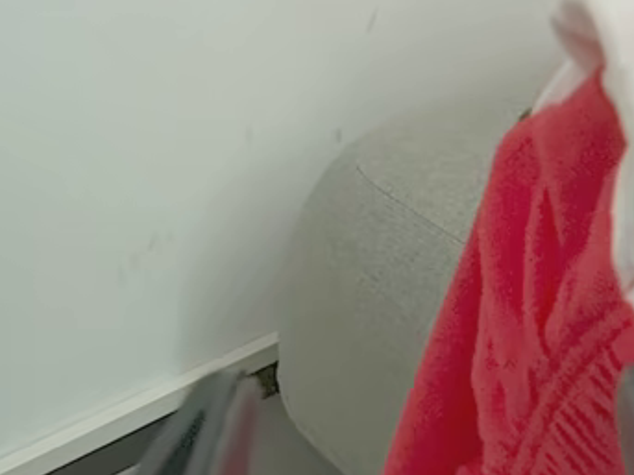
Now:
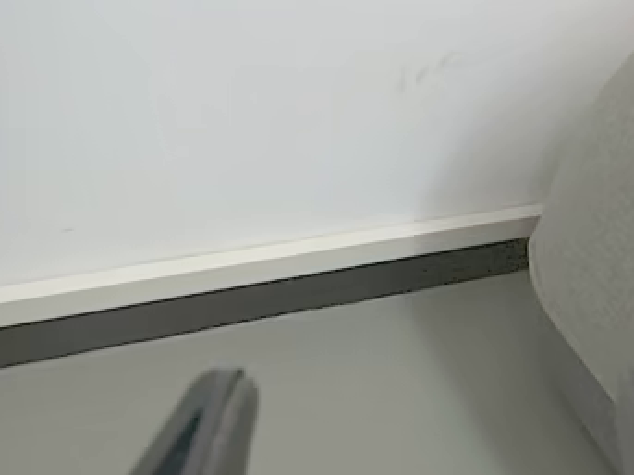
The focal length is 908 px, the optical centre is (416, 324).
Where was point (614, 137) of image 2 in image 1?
[304, 282]
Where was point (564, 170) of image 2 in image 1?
[279, 312]
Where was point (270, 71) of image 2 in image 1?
out of view
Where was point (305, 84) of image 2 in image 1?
[29, 298]
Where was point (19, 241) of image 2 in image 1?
out of view
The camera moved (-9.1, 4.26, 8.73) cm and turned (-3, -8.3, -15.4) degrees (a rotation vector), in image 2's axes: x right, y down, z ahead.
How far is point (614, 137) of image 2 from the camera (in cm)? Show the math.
Same point in image 1: (304, 282)
Lens distortion: small
With the camera's turn undone = (304, 282) rotated by (3, 8.3, 15.4) degrees = (456, 224)
Parallax in x = 456 - 614 = -158 px
Pixels from centre = 456 - 416 = 40 px
Depth = (focal length * move right - pixels from centre * move ahead) / parallax = (908 * (-9.1) - 40 * 8.73) / (-158) = (-8262.8 - 349.2) / (-158) = -8612 / (-158) = 54.5 cm
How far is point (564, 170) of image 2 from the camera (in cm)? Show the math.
Same point in image 1: (279, 312)
Lens distortion: small
With the camera's turn undone = (279, 312) rotated by (3, 8.3, 15.4) degrees = (424, 247)
Parallax in x = 424 - 564 = -140 px
Pixels from centre = 424 - 416 = 8 px
Depth = (focal length * move right - pixels from centre * move ahead) / parallax = (908 * (-9.1) - 8 * 8.73) / (-140) = (-8262.8 - 69.84) / (-140) = -8332.64 / (-140) = 59.5 cm
